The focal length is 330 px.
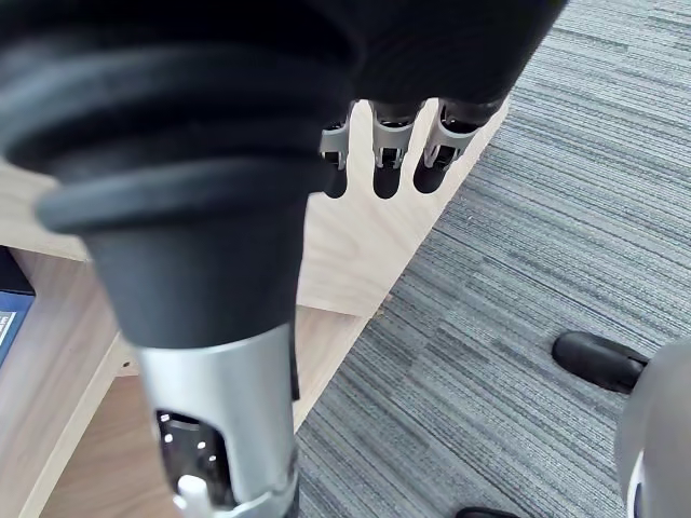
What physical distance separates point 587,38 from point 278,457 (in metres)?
0.845

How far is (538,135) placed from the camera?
1.937ft

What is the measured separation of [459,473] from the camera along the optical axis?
53.6 cm

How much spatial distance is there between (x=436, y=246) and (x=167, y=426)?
615 millimetres

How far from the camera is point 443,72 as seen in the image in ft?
0.246

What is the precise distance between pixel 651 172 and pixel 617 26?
291mm

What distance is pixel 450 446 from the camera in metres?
0.549

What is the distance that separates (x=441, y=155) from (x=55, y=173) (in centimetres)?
14.3

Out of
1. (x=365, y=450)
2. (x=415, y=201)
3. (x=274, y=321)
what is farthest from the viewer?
(x=365, y=450)

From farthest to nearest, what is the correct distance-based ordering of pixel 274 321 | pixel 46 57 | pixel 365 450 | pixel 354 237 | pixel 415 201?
pixel 365 450, pixel 415 201, pixel 354 237, pixel 274 321, pixel 46 57

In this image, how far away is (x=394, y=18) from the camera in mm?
59

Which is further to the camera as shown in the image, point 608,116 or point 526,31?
point 608,116

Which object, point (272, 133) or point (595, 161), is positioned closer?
point (272, 133)

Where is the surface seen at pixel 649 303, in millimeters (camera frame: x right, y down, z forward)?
(467, 48, 475)

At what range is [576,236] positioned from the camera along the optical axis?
0.533 metres

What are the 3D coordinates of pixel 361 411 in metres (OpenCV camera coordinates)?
(0.049, 0.270, 0.624)

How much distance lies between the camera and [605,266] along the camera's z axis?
20.04 inches

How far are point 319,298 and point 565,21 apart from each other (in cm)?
71.6

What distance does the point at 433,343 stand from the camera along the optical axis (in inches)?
23.36

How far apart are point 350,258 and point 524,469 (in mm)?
431

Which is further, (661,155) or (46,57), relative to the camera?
(661,155)

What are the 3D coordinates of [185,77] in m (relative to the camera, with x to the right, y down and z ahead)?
(-0.019, -0.025, 0.042)

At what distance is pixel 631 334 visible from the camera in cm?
47.7
